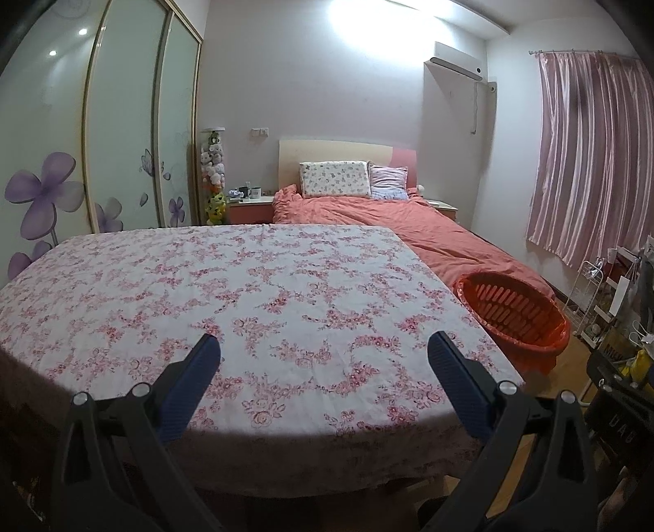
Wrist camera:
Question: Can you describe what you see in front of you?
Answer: I see a room with a large surface covered by a floral cloth in the foreground, a bed with coral-coloured bedding behind it, sliding doors with purple flowers on the left, and a pink curtain on the right.

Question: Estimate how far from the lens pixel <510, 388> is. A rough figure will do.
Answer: Close to 0.06 metres.

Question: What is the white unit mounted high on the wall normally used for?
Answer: Cooling or heating the room

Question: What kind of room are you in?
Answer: A bedroom

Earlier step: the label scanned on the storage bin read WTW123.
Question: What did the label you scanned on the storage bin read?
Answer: The label on the storage bin read WTW123.

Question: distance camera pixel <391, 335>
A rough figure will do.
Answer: Looks like 0.31 metres.

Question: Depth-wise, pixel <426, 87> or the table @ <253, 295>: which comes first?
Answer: The nearer one is the table @ <253, 295>.

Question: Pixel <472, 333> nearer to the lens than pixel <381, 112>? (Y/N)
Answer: Y

